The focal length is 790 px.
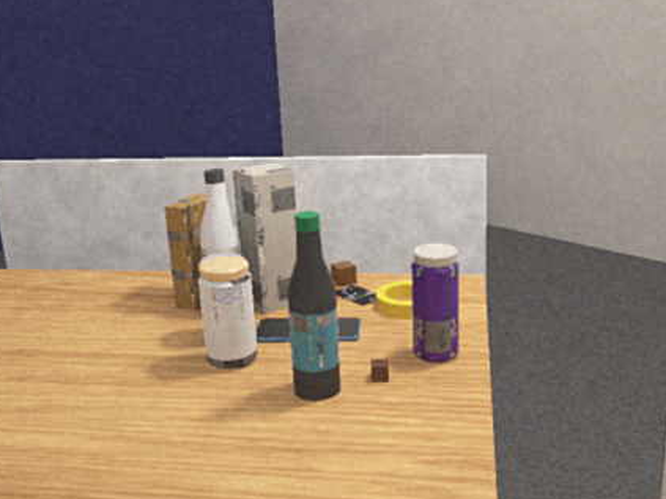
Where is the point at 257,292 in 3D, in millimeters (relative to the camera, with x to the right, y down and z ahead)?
(-119, 67, 1248)

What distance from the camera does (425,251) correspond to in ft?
3.39

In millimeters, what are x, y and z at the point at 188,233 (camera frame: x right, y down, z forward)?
(-226, -24, 1234)

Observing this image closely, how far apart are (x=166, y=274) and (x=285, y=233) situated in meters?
0.33

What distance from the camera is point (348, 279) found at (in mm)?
1349

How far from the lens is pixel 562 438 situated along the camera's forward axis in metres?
2.08

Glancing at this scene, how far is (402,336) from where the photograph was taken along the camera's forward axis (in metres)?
1.15

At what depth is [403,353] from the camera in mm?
1093

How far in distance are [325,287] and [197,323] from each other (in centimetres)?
35.7

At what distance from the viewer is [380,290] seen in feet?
4.13

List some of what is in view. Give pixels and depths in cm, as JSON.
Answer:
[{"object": "jar", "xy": [435, 303], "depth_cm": 102.7}, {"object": "bottle", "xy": [312, 315], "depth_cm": 94.2}, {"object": "box", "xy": [266, 230], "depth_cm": 121.3}]

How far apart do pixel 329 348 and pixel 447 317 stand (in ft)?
0.57

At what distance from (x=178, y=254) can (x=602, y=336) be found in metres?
1.85

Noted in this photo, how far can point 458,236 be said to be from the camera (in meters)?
1.71

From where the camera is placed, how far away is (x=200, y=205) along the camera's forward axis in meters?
1.26
